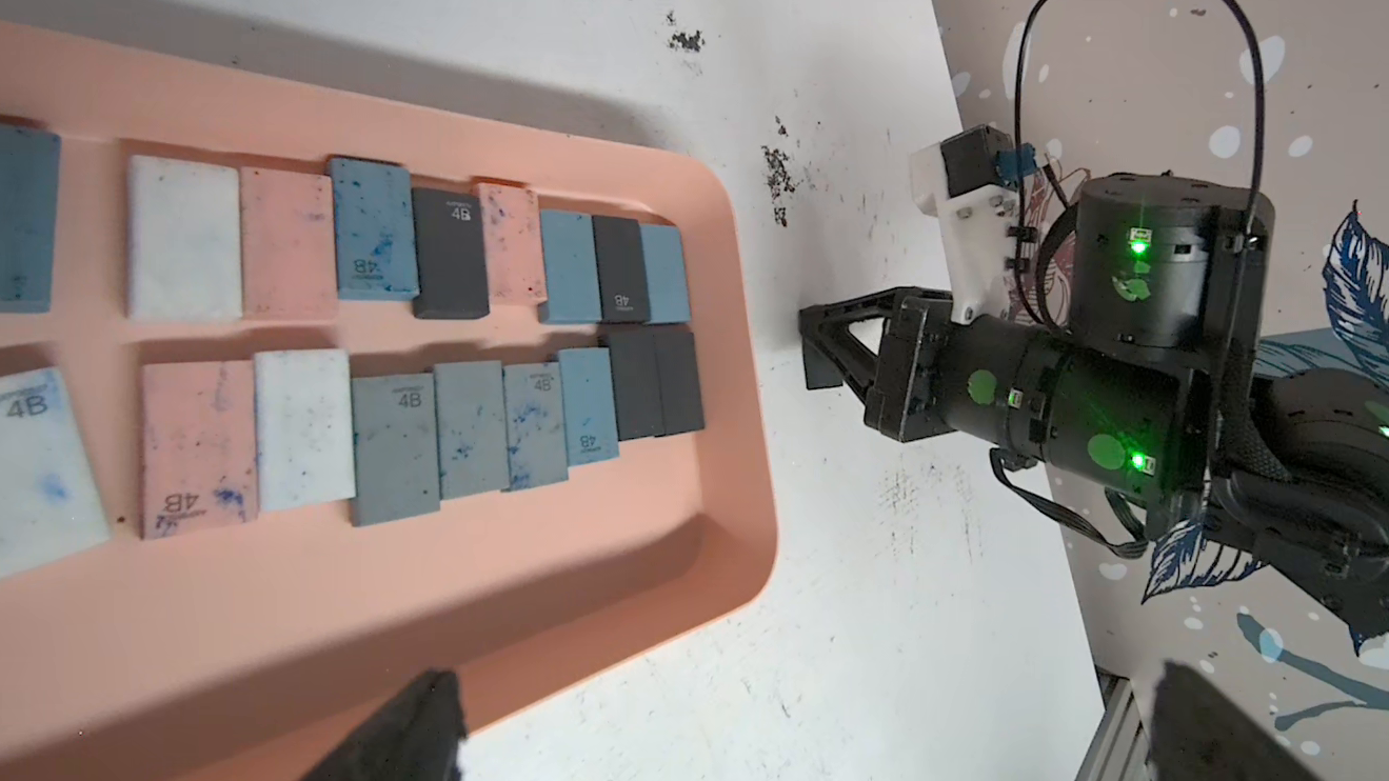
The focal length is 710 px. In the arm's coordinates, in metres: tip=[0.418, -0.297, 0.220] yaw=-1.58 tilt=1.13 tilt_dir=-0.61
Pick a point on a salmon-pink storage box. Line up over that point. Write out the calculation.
Salmon-pink storage box: pixel (51, 725)
Where the gripper would land: (300, 645)
Gap right in the picture ≈ -0.050 m
Gap up in the picture ≈ -0.014 m
Picture right, in the arm's axes = (cos(yaw), sin(yaw)) = (cos(-1.58), sin(-1.58)) = (-0.009, -1.000)
Picture up, in the arm's axes = (-sin(yaw), cos(yaw)) = (1.000, -0.009)
Move = gap right × picture right + gap up × picture up = -0.050 × (-0.009, -1.000) + (-0.014) × (1.000, -0.009) = (-0.014, 0.050) m
Target = tip + move = (0.418, -0.297) + (-0.014, 0.050) = (0.404, -0.247) m
Distance to move = √((-0.014)² + 0.050²) = 0.052 m
Lined up already (within 0.02 m)? 0.052 ≥ 0.02, so no
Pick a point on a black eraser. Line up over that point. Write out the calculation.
Black eraser: pixel (443, 213)
Where the gripper would land: (300, 645)
Gap right in the picture ≈ 0.012 m
Gap up in the picture ≈ 0.137 m
Picture right, in the arm's axes = (cos(yaw), sin(yaw)) = (cos(-1.58), sin(-1.58)) = (-0.009, -1.000)
Picture up, in the arm's axes = (-sin(yaw), cos(yaw)) = (1.000, -0.009)
Move = gap right × picture right + gap up × picture up = 0.012 × (-0.009, -1.000) + 0.137 × (1.000, -0.009) = (0.137, -0.013) m
Target = tip + move = (0.418, -0.297) + (0.137, -0.013) = (0.555, -0.310) m
Distance to move = √(0.137² + (-0.013)²) = 0.138 m
Lined up already (within 0.02 m)? 0.138 ≥ 0.02, so no
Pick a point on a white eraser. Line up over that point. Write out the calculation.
White eraser: pixel (22, 506)
Where the gripper would land: (300, 645)
Gap right in the picture ≈ -0.068 m
Gap up in the picture ≈ 0.032 m
Picture right, in the arm's axes = (cos(yaw), sin(yaw)) = (cos(-1.58), sin(-1.58)) = (-0.009, -1.000)
Picture up, in the arm's axes = (-sin(yaw), cos(yaw)) = (1.000, -0.009)
Move = gap right × picture right + gap up × picture up = -0.068 × (-0.009, -1.000) + 0.032 × (1.000, -0.009) = (0.033, 0.068) m
Target = tip + move = (0.418, -0.297) + (0.033, 0.068) = (0.451, -0.229) m
Distance to move = √(0.033² + 0.068²) = 0.076 m
Lined up already (within 0.02 m)? 0.076 ≥ 0.02, so no
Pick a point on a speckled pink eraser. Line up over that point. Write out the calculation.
Speckled pink eraser: pixel (198, 401)
Where the gripper would land: (300, 645)
Gap right in the picture ≈ -0.042 m
Gap up in the picture ≈ 0.062 m
Picture right, in the arm's axes = (cos(yaw), sin(yaw)) = (cos(-1.58), sin(-1.58)) = (-0.009, -1.000)
Picture up, in the arm's axes = (-sin(yaw), cos(yaw)) = (1.000, -0.009)
Move = gap right × picture right + gap up × picture up = -0.042 × (-0.009, -1.000) + 0.062 × (1.000, -0.009) = (0.062, 0.041) m
Target = tip + move = (0.418, -0.297) + (0.062, 0.041) = (0.480, -0.256) m
Distance to move = √(0.062² + 0.041²) = 0.074 m
Lined up already (within 0.02 m)? 0.074 ≥ 0.02, so no
